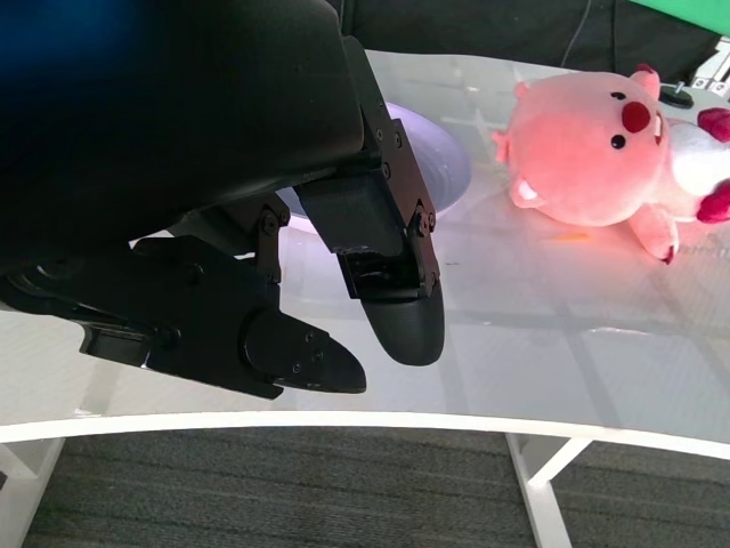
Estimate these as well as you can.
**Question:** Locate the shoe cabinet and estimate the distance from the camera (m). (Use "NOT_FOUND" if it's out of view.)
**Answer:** NOT_FOUND

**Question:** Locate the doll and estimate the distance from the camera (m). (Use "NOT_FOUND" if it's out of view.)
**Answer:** [600, 155], 0.309 meters

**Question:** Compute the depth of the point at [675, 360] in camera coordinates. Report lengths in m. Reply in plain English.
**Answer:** The camera sees the point at [675, 360] at a depth of 0.284 meters.

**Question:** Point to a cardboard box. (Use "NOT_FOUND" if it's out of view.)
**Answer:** NOT_FOUND

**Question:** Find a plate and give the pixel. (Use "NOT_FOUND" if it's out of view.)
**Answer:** [451, 160]

